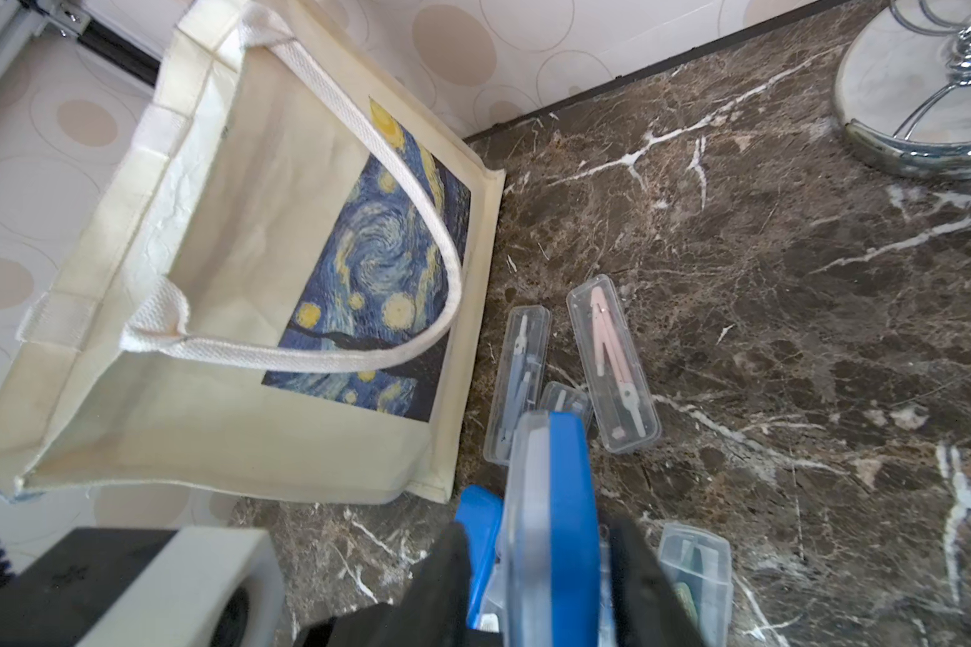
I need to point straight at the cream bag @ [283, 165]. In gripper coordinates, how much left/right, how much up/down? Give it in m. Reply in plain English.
To line the gripper up with the cream bag @ [283, 165] in its own frame, it should move 0.156m to the left and 0.043m up.
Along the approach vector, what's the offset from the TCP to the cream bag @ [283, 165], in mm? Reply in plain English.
Projected onto the approach axis, the distance from the fingertips to the cream bag @ [283, 165] comes to 199mm.
